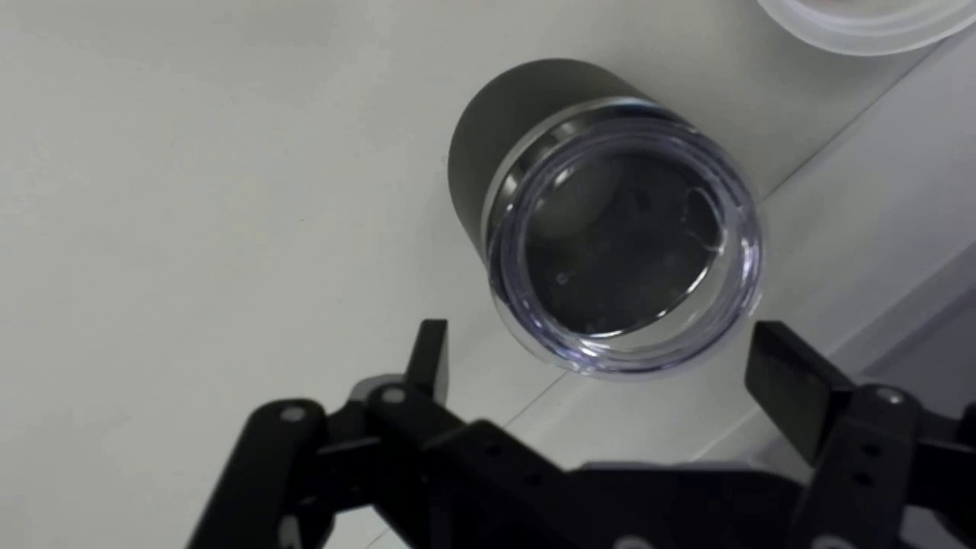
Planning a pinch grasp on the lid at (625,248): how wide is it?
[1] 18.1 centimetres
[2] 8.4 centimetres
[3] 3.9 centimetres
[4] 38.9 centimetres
[2] 8.4 centimetres
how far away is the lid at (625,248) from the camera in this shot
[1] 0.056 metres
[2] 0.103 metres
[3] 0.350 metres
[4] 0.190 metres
[4] 0.190 metres
